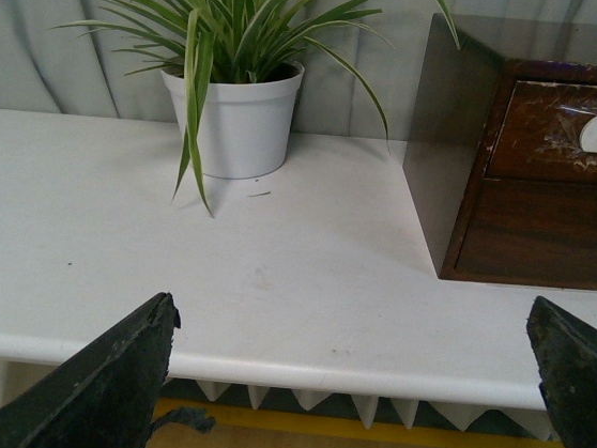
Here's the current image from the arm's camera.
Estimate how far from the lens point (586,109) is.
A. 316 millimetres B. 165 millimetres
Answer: A
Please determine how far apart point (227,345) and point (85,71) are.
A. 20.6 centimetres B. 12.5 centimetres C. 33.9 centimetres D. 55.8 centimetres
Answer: D
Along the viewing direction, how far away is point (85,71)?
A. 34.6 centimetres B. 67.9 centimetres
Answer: B
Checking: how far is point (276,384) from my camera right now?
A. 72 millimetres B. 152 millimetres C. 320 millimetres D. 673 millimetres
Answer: C
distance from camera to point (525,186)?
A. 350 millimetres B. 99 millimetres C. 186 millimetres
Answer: A
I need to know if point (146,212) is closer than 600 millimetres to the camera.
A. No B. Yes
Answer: B
